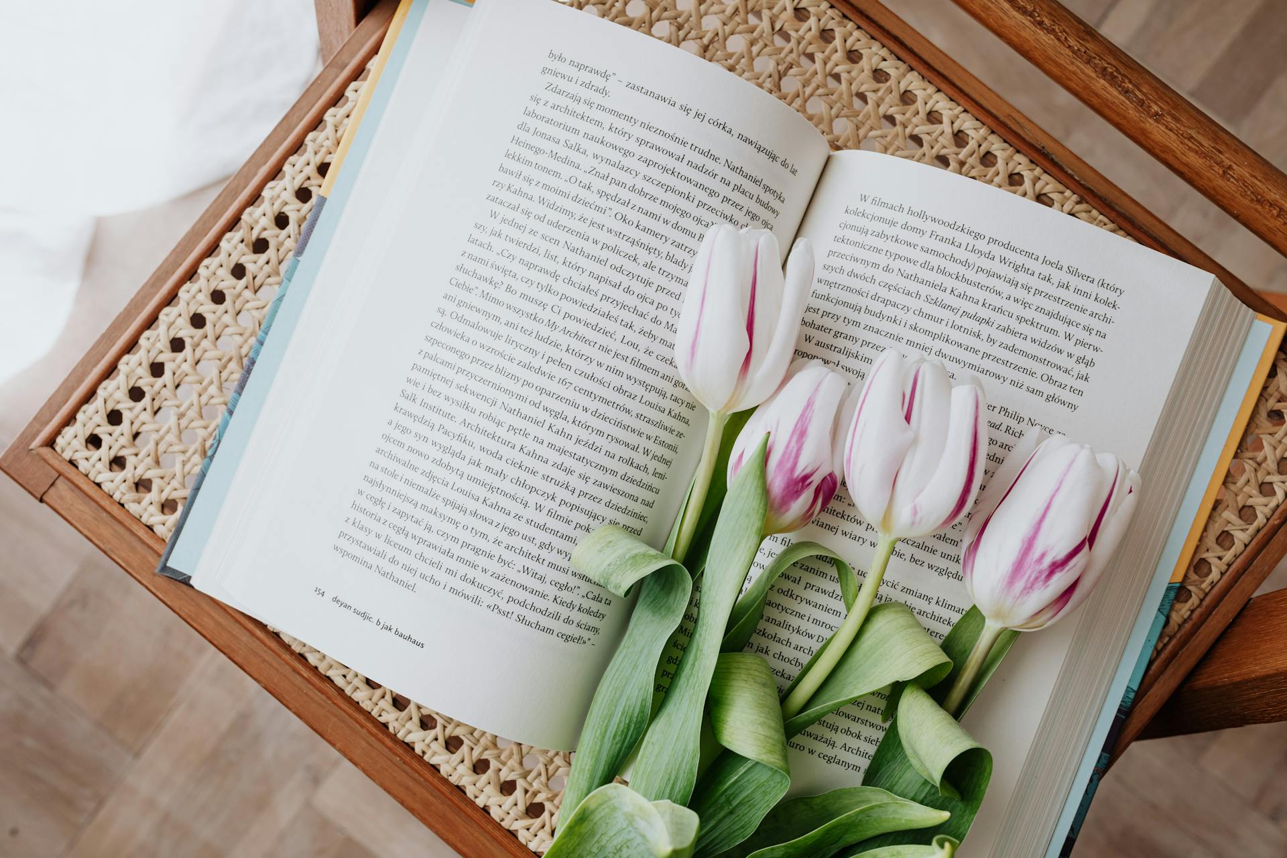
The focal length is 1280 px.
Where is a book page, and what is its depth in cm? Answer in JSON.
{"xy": [1031, 368], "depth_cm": 45.6}
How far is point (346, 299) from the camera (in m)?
0.471
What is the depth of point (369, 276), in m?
0.467
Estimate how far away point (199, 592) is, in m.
0.482
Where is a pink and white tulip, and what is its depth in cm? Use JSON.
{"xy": [1046, 530], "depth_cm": 40.2}
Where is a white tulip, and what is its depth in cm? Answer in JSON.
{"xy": [740, 317], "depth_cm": 40.6}
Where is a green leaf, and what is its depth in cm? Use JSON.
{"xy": [703, 646], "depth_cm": 42.1}
